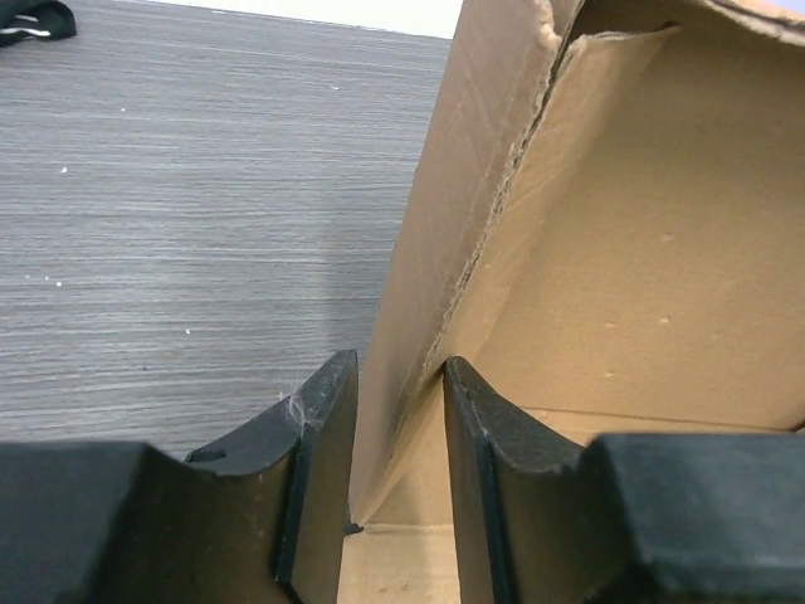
The approach depth from the fingertips to the box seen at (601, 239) is about 4.2 cm.
Measured sideways from the fingers, the position of the box is 7.0 cm right.
